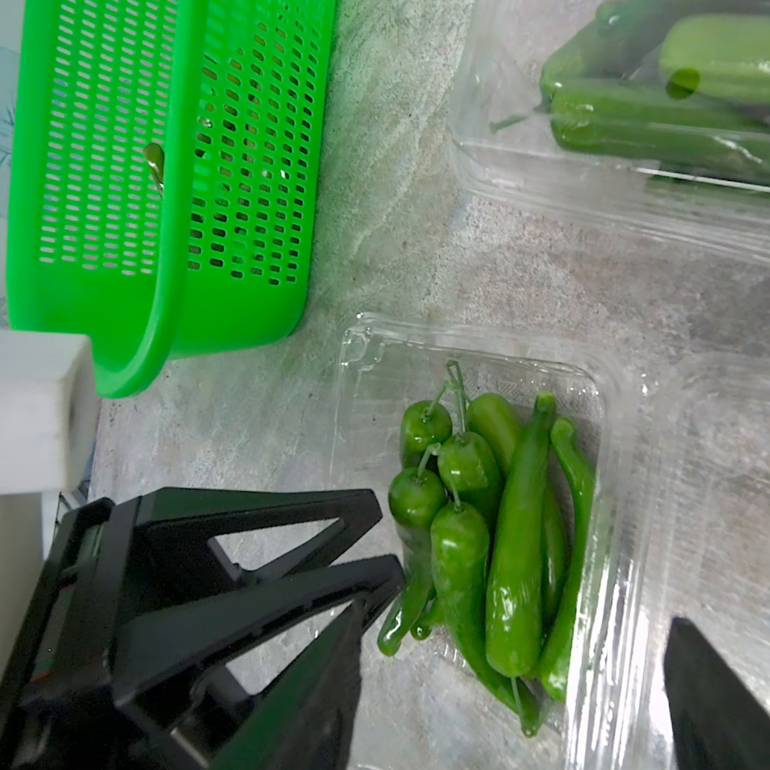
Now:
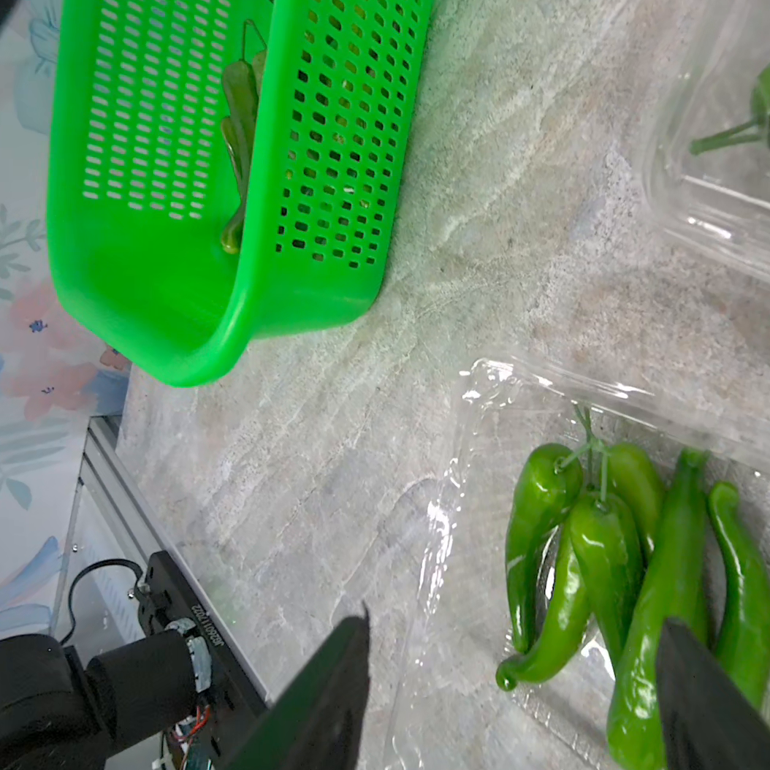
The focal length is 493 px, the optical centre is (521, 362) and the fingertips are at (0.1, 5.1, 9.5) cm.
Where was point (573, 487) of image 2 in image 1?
[440, 432]
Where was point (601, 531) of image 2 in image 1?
[461, 461]
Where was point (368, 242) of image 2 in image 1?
[287, 262]
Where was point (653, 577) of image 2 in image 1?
[506, 500]
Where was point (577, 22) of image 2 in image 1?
[438, 59]
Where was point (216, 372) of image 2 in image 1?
[143, 378]
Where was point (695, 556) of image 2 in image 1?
[537, 478]
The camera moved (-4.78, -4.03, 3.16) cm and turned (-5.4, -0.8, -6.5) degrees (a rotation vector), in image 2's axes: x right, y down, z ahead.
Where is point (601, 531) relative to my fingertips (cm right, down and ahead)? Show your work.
Same point in image 1: (461, 461)
Lens distortion: small
Without the rotation = (461, 461) rotated by (5.4, 0.8, 6.5) degrees = (461, 407)
Disparity in x = 461 - 601 = -140 px
Pixels from centre = 461 - 521 = -60 px
Depth = (focal length * move right - pixels from centre * move ahead) / disparity = (493 * (-4.78) - (-60) * 3.16) / (-140) = (-2356.54 - (-189.6)) / (-140) = -2166.94 / (-140) = 15.5 cm
Right of the camera: about 2.5 cm
Down from the camera: about 5.0 cm
From the fingertips = (right, down, depth) - fingertips = (2.5, 5.0, 15.5) - (0.1, 5.1, 9.5) = (2.4, -0.1, 6.0) cm
Between the fingers? no
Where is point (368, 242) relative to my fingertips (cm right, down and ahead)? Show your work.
Same point in image 1: (287, 262)
Lens distortion: small
Without the rotation = (287, 262) rotated by (5.4, 0.8, 6.5) degrees = (305, 187)
Disparity in x = 305 - 368 = -63 px
Pixels from centre = 305 - 521 = -216 px
Depth = (focal length * move right - pixels from centre * move ahead) / disparity = (493 * (-4.78) - (-216) * 3.16) / (-63) = (-2356.54 - (-682.56)) / (-63) = -1673.98 / (-63) = 26.6 cm
Right of the camera: about -8.3 cm
Down from the camera: about -6.1 cm
From the fingertips = (right, down, depth) - fingertips = (-8.3, -6.1, 26.6) - (0.1, 5.1, 9.5) = (-8.4, -11.2, 17.1) cm
Between the fingers? no
